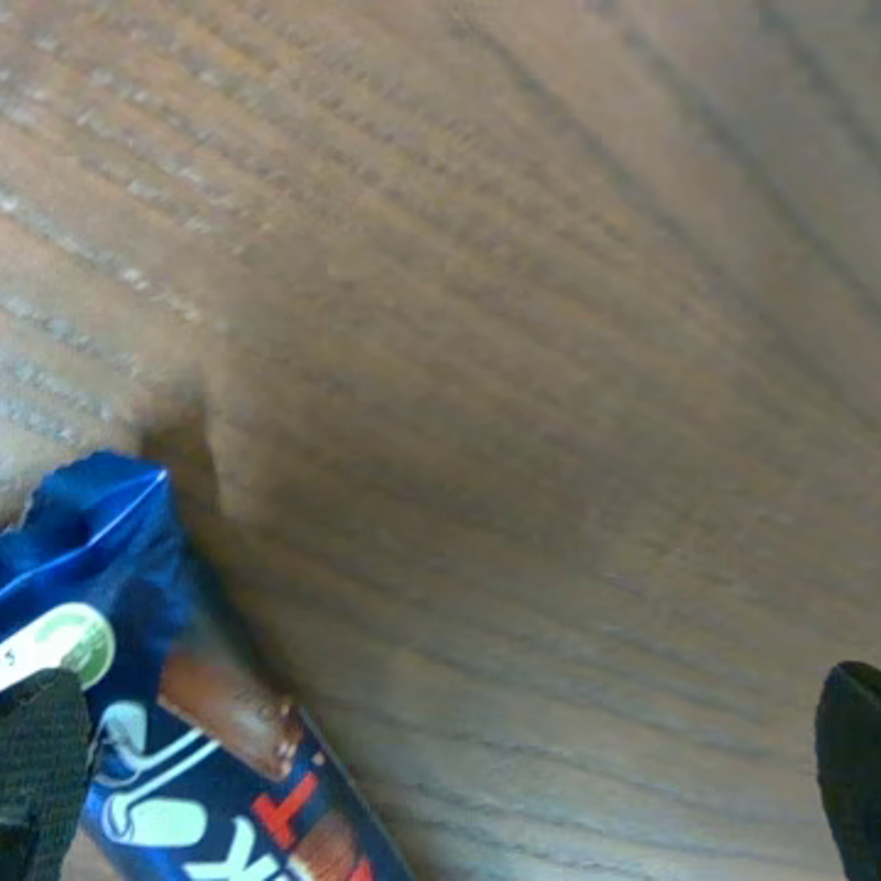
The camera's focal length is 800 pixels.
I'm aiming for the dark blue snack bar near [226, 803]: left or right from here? Easy: left.
